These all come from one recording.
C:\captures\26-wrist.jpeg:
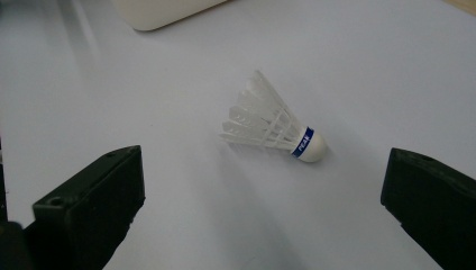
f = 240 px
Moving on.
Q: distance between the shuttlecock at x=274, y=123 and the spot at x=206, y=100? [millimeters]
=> 87 mm
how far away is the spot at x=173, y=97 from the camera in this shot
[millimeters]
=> 246 mm
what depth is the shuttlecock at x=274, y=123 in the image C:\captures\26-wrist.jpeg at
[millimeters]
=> 179 mm
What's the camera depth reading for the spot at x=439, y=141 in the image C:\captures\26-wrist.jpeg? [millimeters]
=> 201 mm
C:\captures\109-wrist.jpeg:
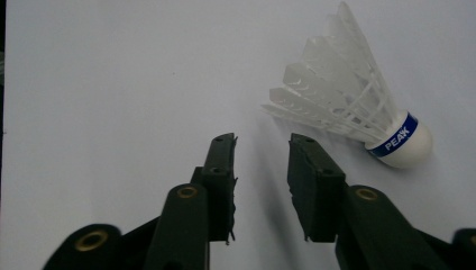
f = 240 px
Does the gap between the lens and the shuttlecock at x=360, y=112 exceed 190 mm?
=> no
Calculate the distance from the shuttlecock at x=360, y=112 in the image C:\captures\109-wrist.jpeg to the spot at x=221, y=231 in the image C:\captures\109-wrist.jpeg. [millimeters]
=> 79 mm
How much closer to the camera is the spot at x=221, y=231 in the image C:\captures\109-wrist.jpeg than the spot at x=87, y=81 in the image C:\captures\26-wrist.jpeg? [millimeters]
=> 194 mm
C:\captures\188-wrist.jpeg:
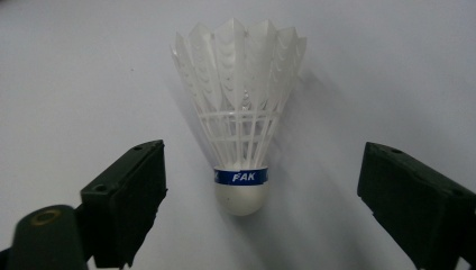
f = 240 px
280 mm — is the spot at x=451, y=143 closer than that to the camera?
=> yes
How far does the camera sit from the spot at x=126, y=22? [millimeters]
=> 175 mm
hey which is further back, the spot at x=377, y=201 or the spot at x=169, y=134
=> the spot at x=169, y=134
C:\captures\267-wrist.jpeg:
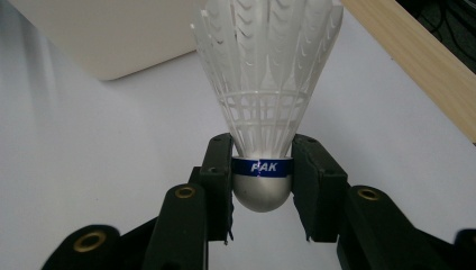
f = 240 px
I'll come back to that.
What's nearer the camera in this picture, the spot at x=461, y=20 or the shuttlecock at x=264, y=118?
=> the shuttlecock at x=264, y=118
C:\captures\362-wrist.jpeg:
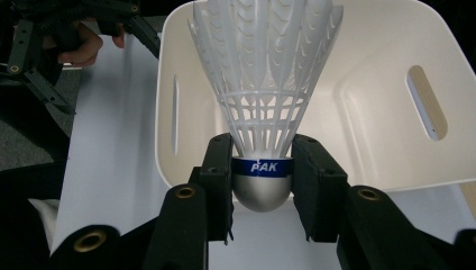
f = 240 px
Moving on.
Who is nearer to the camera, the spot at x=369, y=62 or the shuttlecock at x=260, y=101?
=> the shuttlecock at x=260, y=101
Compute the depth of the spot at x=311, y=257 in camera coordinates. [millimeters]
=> 280 mm
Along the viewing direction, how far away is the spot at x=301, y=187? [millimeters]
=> 86 mm
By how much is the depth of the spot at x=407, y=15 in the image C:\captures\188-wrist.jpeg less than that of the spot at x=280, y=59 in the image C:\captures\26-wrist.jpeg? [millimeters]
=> 118 mm
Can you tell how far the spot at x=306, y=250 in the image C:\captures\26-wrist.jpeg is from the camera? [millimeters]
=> 164 mm
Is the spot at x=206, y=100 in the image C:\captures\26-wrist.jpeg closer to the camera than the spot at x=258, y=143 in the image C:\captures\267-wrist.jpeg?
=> no
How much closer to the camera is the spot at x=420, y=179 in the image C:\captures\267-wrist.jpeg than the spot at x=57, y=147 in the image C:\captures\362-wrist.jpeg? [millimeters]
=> 252 mm
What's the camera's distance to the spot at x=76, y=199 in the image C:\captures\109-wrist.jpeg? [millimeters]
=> 149 mm
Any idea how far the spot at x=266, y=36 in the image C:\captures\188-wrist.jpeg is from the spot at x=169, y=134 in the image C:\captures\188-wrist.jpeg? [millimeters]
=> 83 mm
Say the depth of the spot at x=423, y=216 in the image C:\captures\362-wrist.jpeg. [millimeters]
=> 304 mm
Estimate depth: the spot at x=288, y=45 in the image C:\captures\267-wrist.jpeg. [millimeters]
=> 78 mm
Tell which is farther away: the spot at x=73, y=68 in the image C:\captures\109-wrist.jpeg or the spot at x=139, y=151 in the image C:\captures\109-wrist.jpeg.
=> the spot at x=73, y=68 in the image C:\captures\109-wrist.jpeg
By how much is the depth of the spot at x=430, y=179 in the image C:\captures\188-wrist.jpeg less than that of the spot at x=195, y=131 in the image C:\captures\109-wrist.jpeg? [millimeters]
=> 88 mm
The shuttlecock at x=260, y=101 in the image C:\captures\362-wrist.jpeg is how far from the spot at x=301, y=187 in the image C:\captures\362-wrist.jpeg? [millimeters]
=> 33 mm
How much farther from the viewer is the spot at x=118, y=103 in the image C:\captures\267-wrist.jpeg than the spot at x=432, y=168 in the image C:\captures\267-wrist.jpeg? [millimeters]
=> 38 mm
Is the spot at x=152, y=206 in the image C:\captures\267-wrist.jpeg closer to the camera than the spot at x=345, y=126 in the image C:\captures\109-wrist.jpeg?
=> no
